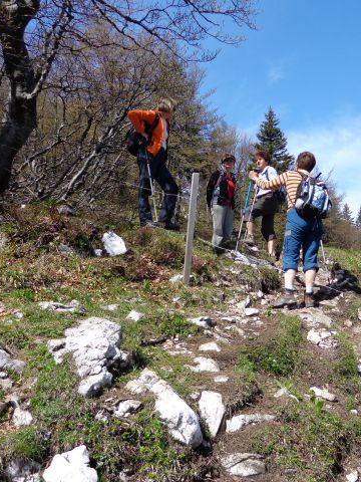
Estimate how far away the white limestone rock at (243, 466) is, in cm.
266.8
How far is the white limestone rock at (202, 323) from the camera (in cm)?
452.7
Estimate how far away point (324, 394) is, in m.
3.721
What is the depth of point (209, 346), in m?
3.998
